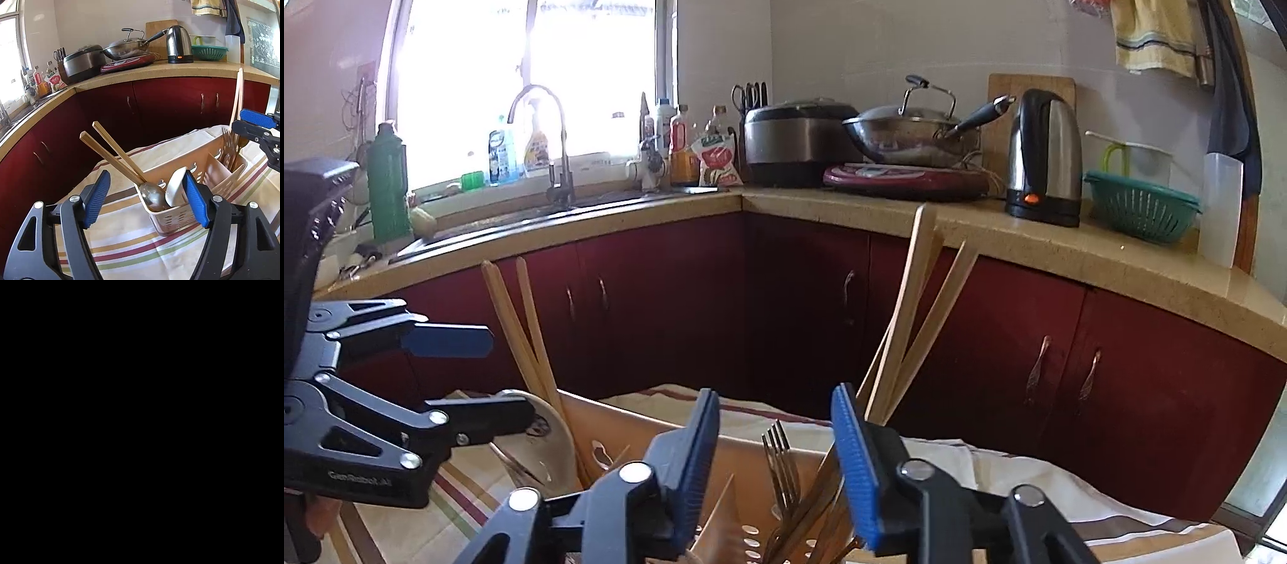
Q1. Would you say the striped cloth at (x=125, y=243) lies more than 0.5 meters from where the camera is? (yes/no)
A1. No.

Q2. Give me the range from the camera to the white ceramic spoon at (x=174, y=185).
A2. 0.110 meters.

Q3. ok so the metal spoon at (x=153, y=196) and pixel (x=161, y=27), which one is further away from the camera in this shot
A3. Pixel (x=161, y=27).

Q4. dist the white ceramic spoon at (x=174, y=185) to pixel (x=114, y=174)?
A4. 0.284 meters.

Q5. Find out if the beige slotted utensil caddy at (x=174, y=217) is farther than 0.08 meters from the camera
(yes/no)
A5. Yes.

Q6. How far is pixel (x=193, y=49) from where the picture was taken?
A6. 0.640 meters.

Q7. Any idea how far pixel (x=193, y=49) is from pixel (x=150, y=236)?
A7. 0.925 meters.

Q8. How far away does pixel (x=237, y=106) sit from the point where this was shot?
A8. 0.163 meters.

